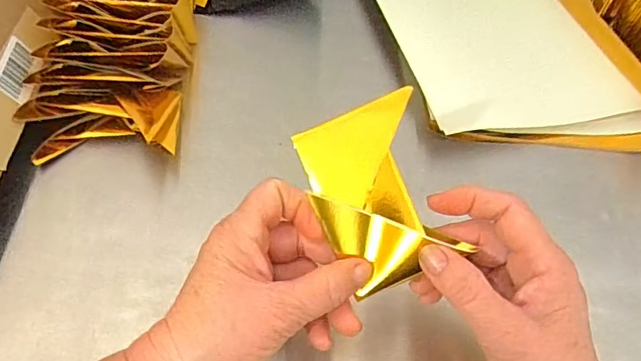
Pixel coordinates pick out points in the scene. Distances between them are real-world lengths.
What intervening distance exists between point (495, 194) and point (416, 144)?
0.569 ft

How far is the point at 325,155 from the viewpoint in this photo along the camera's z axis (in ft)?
0.956

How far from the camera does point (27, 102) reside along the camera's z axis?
1.197ft

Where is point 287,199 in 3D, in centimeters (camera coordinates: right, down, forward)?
(-1.9, 1.1, 28.4)

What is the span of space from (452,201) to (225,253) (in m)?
0.130

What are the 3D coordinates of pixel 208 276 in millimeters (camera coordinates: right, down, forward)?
(-55, 47, 246)

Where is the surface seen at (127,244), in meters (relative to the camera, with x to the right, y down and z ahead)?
(-0.135, 0.044, 0.347)

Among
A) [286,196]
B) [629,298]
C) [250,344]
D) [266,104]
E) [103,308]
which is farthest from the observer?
[266,104]

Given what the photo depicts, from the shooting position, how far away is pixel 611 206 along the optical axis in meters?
0.412

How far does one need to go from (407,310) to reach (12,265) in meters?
0.285

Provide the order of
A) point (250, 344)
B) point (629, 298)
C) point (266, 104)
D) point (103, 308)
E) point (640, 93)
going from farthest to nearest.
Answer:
point (640, 93) > point (266, 104) > point (629, 298) > point (103, 308) > point (250, 344)

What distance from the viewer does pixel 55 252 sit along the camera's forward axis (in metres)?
0.336

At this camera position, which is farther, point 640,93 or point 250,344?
point 640,93

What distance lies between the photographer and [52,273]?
0.327 meters

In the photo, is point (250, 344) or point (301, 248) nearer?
point (250, 344)

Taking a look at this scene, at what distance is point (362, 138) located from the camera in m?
0.289

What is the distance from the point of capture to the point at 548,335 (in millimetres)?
239

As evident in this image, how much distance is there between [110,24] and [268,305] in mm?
288

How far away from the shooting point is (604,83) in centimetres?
48.2

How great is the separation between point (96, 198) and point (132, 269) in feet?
0.220

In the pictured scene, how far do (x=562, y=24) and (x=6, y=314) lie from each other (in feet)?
1.844

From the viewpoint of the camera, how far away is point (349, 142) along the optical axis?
290mm

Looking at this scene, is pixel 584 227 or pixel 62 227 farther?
pixel 584 227
